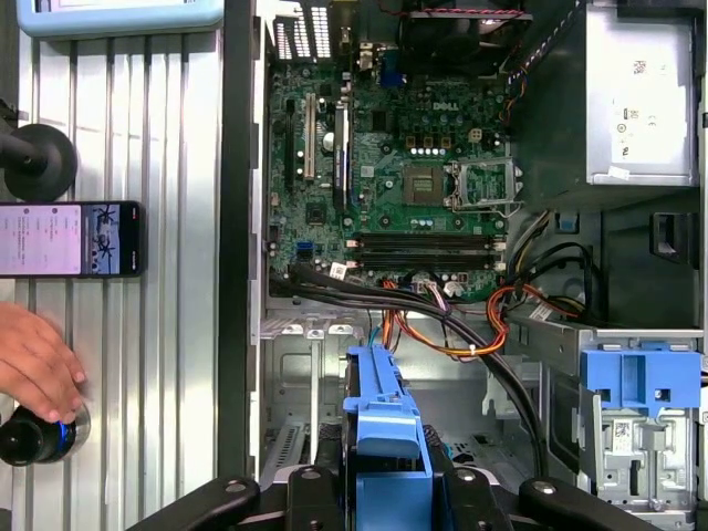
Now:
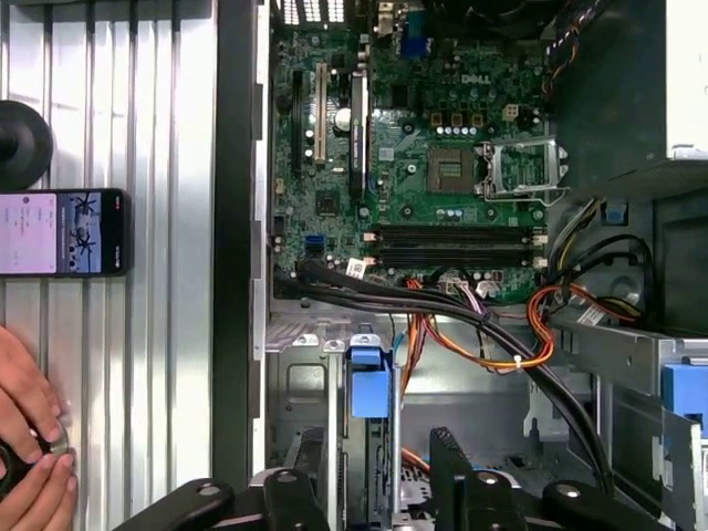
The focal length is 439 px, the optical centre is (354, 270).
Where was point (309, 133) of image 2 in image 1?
[300, 153]
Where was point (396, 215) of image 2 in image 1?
[376, 224]
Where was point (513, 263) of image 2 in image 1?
[477, 267]
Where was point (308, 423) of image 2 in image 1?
[298, 405]
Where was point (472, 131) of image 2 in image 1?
[442, 151]
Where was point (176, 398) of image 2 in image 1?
[184, 385]
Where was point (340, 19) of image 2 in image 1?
[327, 55]
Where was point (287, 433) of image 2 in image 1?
[280, 413]
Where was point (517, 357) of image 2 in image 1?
[472, 346]
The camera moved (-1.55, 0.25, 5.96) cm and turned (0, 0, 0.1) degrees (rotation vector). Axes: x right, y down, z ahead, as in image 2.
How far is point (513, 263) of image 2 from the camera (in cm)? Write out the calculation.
In image 1: (477, 267)
Lens distortion: small
Without the rotation = (477, 267) rotated by (0, 0, -0.1) degrees = (477, 267)
Parallax in x = 477 − 513 = -36 px
Pixels from centre = 477 − 354 = 123 px
Depth = (focal length × move right − pixels from centre × move ahead) / parallax = (439 × (-1.55) − 123 × 5.96) / (-36) = (-680.45 − 733.08) / (-36) = -1413.53 / (-36) = 39.3 cm
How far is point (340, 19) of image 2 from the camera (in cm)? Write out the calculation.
In image 1: (327, 55)
Lens distortion: small
Without the rotation = (327, 55) rotated by (0, 0, -0.1) degrees = (327, 55)
Parallax in y = 55 − 19 = 36 px
Pixels from centre = 55 − 270 = -215 px
Depth = (focal length × move down − pixels from centre × move ahead) / parallax = (439 × 0.25 − (-215) × 5.96) / 36 = (109.75 − (-1281.4)) / 36 = 1391.15 / 36 = 38.6 cm
